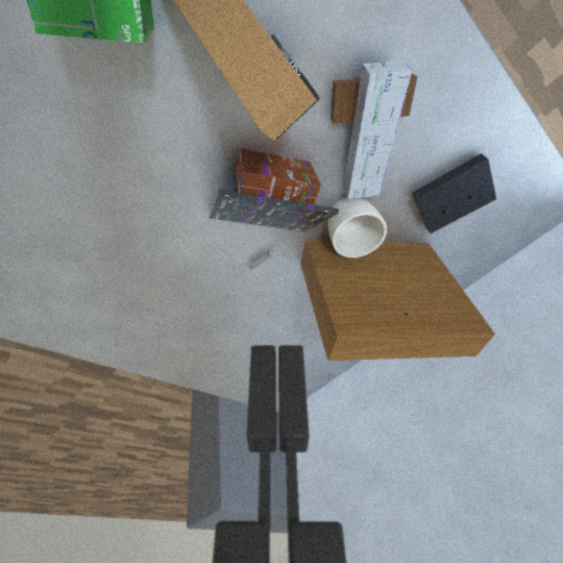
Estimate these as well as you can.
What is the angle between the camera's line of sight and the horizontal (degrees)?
46
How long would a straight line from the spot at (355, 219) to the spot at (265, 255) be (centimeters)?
13.9
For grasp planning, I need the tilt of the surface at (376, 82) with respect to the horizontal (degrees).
9
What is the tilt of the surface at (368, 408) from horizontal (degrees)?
90
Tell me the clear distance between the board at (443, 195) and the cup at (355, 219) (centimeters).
5.5
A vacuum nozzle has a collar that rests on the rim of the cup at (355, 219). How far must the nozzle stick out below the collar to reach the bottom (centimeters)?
4.8
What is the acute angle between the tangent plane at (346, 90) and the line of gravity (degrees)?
90
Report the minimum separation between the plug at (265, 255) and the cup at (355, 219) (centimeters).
8.2
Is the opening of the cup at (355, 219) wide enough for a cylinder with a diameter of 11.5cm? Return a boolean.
false
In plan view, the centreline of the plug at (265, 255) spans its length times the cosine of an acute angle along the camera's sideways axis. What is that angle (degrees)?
39
